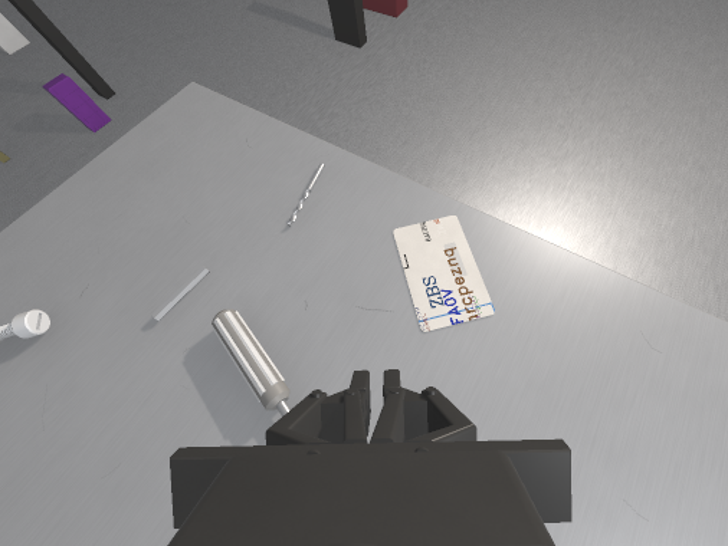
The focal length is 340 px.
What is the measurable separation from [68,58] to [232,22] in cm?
81.2

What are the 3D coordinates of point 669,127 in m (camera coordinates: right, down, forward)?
(1.194, -0.571, 1.196)

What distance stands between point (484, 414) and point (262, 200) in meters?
0.24

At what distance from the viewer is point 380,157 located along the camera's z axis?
1.31m

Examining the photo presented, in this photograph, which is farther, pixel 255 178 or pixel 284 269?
pixel 255 178

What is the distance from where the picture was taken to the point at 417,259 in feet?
0.84

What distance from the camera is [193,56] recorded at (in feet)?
5.67

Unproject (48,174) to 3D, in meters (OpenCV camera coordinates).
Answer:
(-1.347, -0.430, 1.488)

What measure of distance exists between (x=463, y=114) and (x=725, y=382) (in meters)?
1.38

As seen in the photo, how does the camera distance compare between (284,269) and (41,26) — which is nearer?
(284,269)

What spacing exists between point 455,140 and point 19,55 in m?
2.49

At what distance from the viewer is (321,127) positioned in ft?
4.64

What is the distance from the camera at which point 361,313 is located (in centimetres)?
24.7

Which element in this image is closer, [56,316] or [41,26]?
[56,316]

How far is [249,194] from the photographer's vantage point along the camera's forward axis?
0.996 feet

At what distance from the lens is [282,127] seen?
33.4 cm

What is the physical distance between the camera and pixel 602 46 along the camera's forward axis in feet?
4.64
